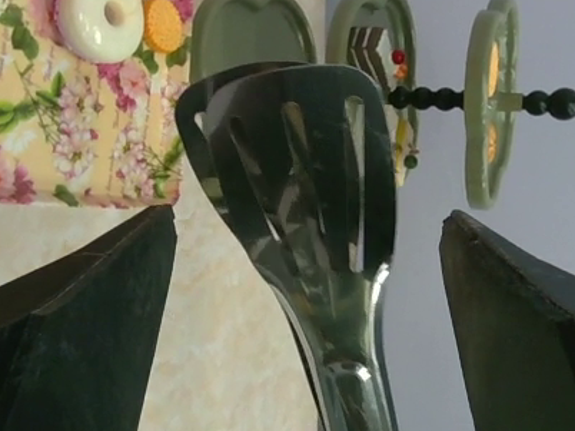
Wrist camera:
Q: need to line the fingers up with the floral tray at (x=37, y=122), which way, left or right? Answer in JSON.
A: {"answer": "left"}
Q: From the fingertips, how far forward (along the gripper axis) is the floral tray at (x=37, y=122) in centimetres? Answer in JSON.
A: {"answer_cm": 17.5}
